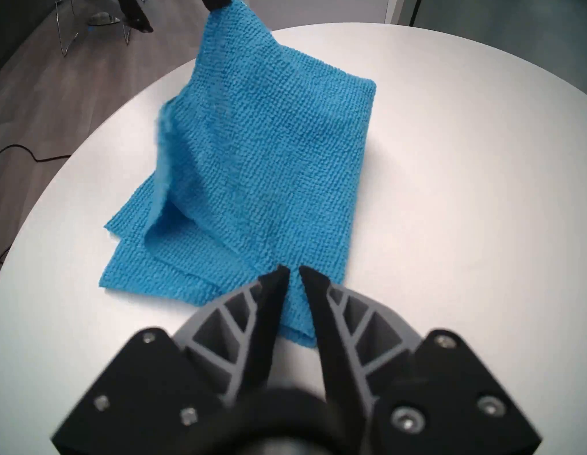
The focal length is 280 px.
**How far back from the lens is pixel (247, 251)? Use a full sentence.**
Pixel (247, 251) appears at a camera distance of 125 mm.

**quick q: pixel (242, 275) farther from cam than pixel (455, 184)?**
no

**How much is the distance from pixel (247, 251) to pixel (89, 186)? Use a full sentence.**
Taking depth into account, pixel (247, 251) and pixel (89, 186) are 98 mm apart.

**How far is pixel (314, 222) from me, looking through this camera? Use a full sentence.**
Looking through the camera, pixel (314, 222) is about 135 mm away.

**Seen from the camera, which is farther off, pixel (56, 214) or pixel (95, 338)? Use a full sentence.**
Between pixel (56, 214) and pixel (95, 338), the greater distance from the camera belongs to pixel (56, 214).

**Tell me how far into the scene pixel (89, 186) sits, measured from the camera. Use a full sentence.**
The distance from the camera to pixel (89, 186) comes out to 141 mm.

